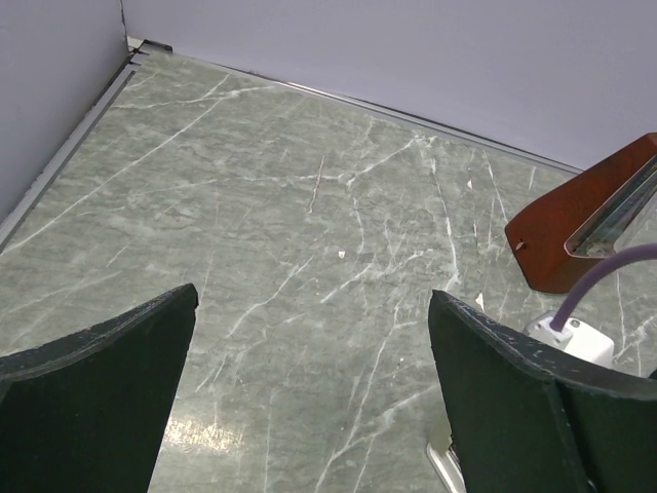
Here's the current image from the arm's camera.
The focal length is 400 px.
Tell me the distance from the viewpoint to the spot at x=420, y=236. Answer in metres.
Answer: The depth is 0.515 m.
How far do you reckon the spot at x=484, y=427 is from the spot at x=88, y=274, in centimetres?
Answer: Looks like 39.5 cm.
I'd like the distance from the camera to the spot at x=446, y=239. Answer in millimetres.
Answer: About 523 mm from the camera.
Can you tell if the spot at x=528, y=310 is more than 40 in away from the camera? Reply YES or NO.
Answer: NO
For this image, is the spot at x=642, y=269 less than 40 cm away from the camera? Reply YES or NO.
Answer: NO
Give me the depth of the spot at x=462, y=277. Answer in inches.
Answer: Its depth is about 19.5 in.
